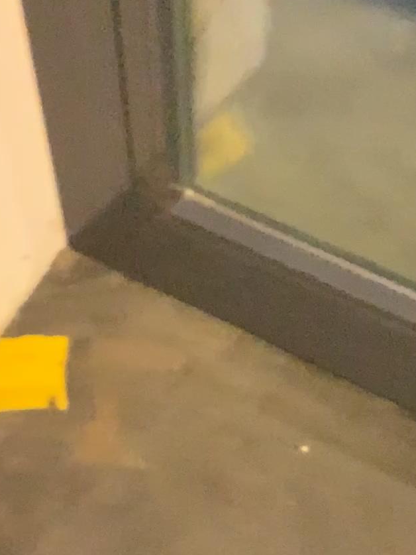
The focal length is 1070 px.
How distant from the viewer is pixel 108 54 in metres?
1.31

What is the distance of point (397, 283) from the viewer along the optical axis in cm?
137

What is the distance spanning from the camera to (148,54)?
1265 millimetres

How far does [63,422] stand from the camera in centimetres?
148

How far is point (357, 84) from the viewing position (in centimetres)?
192

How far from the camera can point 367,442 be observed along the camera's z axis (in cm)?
145

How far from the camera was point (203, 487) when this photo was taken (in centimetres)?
142

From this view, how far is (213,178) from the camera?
1775 millimetres

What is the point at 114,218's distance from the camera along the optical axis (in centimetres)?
157
